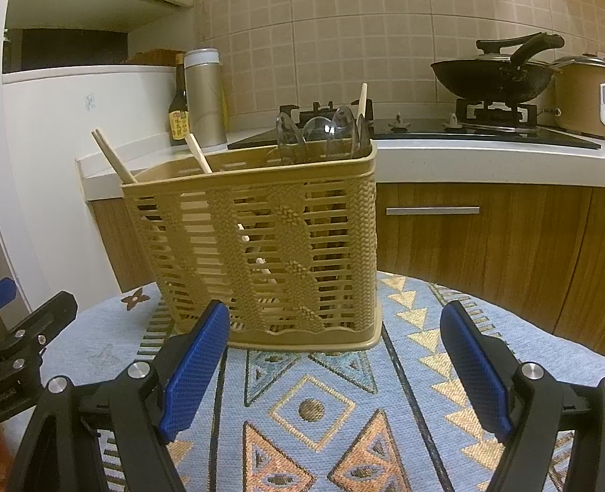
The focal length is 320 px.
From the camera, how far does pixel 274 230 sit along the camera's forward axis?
193 mm

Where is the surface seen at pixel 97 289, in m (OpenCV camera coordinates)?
(-0.478, 0.106, 0.618)

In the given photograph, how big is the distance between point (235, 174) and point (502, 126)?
2.005ft

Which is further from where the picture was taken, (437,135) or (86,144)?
(86,144)

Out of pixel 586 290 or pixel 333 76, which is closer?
pixel 586 290

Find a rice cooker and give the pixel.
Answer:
[593, 97]

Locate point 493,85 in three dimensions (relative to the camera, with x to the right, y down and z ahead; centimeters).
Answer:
(39.6, -33.7, 51.3)

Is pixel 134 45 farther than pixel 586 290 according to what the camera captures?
Yes

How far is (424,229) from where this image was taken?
0.456 meters

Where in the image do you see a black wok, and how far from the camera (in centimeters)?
(493, 77), 49.2 centimeters

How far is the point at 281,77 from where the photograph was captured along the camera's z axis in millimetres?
932

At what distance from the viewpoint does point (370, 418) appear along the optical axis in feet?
0.581

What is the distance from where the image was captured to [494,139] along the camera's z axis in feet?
1.400

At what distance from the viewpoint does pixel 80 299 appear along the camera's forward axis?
0.567 metres

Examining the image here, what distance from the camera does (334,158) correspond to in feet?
0.741

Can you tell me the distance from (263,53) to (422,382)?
1.042 metres

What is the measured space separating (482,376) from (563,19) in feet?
4.093

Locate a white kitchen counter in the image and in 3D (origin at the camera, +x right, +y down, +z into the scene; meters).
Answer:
[519,159], at (0.305, -0.120, 0.360)

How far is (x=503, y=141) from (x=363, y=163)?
40.3cm

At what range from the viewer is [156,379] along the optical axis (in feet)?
0.229
